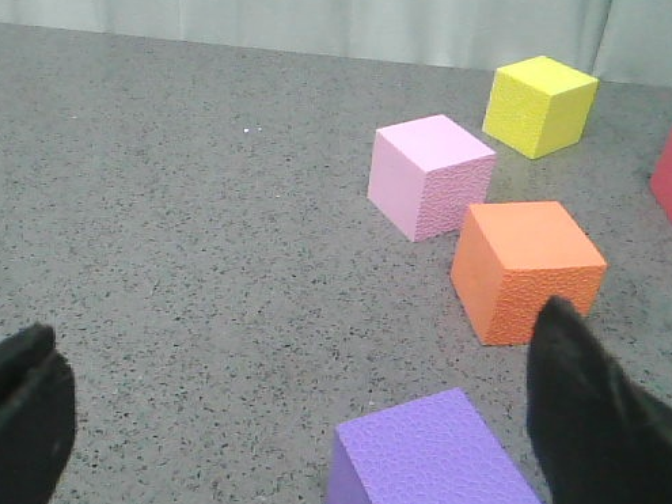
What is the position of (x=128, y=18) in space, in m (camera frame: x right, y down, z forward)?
(-0.227, -0.255, 0.718)

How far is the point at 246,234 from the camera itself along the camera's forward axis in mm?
464

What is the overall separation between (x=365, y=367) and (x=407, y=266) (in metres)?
0.10

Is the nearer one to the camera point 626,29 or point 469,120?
point 469,120

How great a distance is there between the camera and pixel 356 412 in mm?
352

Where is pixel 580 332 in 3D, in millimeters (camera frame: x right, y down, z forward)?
(34, 11, 93)

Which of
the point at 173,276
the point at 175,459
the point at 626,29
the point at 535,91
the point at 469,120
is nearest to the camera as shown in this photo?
the point at 175,459

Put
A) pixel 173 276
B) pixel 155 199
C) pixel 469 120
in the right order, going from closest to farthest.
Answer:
pixel 173 276 → pixel 155 199 → pixel 469 120

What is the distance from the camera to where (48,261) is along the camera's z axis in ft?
1.40

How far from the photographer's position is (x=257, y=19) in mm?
707

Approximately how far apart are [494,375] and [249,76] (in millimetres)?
417

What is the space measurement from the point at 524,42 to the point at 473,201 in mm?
307

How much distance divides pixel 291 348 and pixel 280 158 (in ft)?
0.69

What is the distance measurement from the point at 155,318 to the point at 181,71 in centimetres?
35.3

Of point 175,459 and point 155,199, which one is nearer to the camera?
point 175,459

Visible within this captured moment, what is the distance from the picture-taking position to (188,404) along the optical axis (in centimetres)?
34.8

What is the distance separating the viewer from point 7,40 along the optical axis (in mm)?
694

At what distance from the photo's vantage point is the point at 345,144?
1.879 feet

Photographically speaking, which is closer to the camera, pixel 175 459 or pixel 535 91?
pixel 175 459

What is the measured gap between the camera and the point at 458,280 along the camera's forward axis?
16.74 inches

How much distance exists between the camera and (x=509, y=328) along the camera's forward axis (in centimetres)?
38.8

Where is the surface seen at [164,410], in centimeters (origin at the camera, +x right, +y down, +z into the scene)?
(-8.8, 8.2, 34.4)

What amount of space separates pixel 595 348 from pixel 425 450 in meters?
0.19
